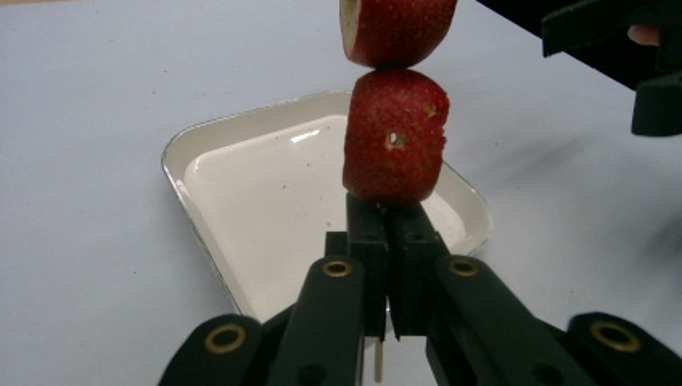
Find the true width of the red cored fruit seen at [399, 100].
2.2 cm
length the red cored fruit seen at [399, 100] please
A. 3.2 cm B. 12.4 cm C. 6.3 cm D. 1.6 cm
A. 3.2 cm
What distance separates the red cored fruit seen at [399, 100] from the camera?
A. 3.6 cm B. 5.2 cm C. 7.4 cm D. 10.7 cm
C. 7.4 cm
Straight-line distance, the red cored fruit seen at [399, 100] to the white tray seen at [251, 163]?
A. 30.3 cm B. 58.1 cm C. 8.2 cm D. 15.8 cm
D. 15.8 cm
